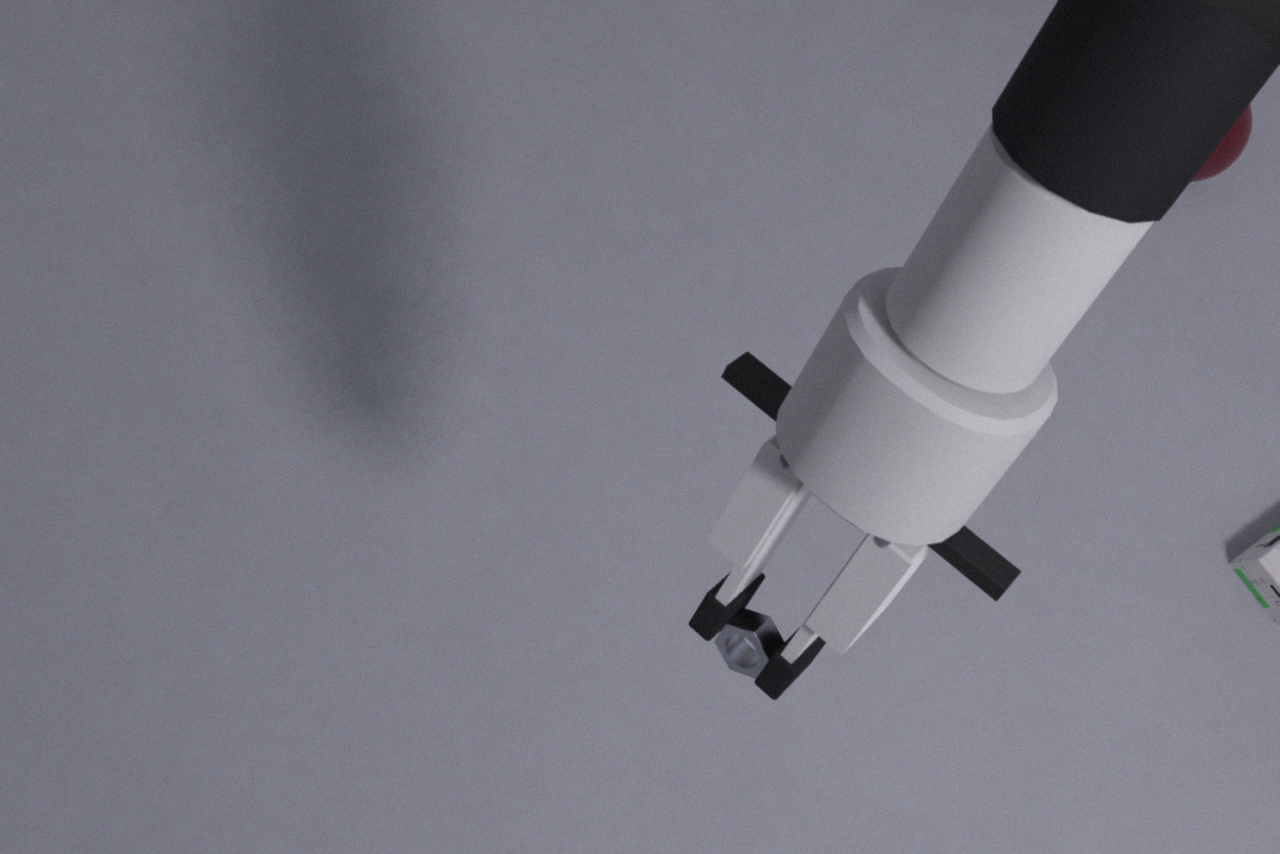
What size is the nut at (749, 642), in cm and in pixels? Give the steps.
Actual span ≈ 1.8 cm
Edges: (725, 624), (769, 658)
Apparent span = √((769 - 725)² + (658 - 624)²) = 56 px
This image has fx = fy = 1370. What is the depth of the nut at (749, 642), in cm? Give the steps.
Depth = focal length · actual span / apparent span = 1370 · 1.8 / 56 = 44.0 cm
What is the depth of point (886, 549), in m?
0.384
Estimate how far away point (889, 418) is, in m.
0.347
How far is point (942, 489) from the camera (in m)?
0.356
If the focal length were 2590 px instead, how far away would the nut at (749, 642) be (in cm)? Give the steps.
Depth = focal length · actual span / apparent span = 2590 · 1.8 / 56 = 83.2 cm
